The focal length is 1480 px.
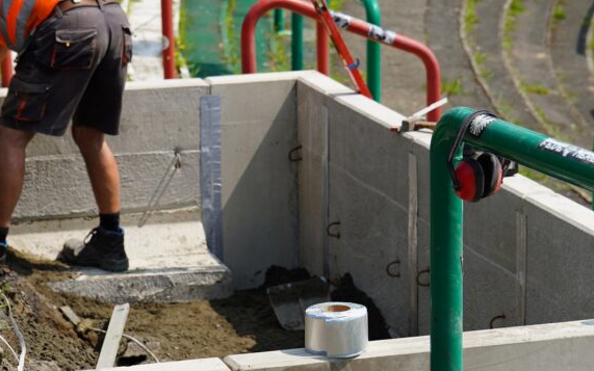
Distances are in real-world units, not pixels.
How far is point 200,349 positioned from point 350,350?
2.53m

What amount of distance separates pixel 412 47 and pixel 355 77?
1.75ft

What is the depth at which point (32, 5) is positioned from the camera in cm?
648

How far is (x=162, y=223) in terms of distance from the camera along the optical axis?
25.0 ft

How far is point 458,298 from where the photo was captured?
3530 mm

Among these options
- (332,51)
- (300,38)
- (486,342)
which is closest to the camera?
(486,342)

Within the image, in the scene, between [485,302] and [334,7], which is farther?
[334,7]

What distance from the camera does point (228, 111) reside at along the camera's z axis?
750cm

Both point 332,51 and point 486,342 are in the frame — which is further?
point 332,51

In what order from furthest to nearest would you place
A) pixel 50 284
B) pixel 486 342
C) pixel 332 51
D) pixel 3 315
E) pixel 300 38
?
pixel 332 51 > pixel 300 38 > pixel 50 284 > pixel 3 315 > pixel 486 342

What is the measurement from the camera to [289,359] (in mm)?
4002

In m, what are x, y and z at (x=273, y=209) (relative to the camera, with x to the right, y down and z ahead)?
(-0.12, 0.12, 7.66)

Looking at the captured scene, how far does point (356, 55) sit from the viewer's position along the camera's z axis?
1111 centimetres

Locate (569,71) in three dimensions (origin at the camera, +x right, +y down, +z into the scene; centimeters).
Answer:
(229, -96, 1248)

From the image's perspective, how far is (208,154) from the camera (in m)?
7.53

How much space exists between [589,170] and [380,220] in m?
3.61

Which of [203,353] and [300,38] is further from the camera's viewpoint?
[300,38]

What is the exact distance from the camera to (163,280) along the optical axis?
7163 mm

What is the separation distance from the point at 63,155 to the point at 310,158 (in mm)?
1232

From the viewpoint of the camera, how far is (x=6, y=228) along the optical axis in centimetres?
674

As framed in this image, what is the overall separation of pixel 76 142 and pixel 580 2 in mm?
8204

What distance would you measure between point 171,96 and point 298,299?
122 centimetres

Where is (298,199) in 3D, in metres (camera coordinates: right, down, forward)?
(0.01, 0.07, 7.65)
